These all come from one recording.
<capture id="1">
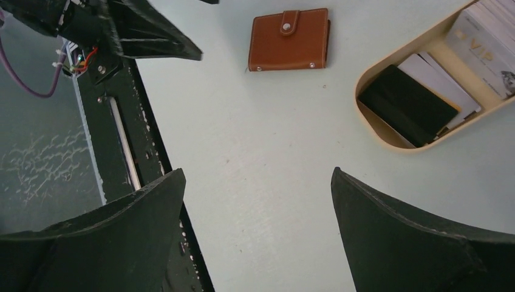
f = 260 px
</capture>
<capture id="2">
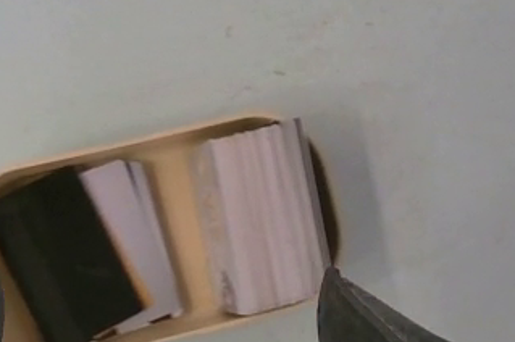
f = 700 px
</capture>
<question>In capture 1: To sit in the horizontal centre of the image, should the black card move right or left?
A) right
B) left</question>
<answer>B</answer>
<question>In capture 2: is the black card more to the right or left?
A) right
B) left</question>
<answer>B</answer>
